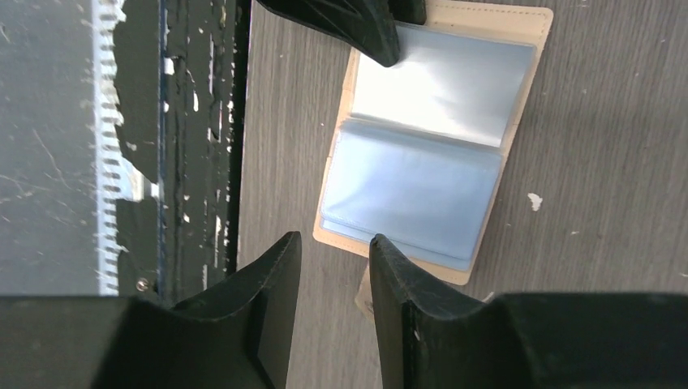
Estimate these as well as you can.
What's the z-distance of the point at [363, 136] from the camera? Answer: around 21.3 centimetres
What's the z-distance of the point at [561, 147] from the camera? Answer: around 19.2 centimetres
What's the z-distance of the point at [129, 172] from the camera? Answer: around 27.7 centimetres
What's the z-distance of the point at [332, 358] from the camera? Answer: around 25.2 centimetres
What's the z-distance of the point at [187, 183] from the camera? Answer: around 26.5 centimetres
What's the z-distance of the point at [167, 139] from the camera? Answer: around 26.5 centimetres
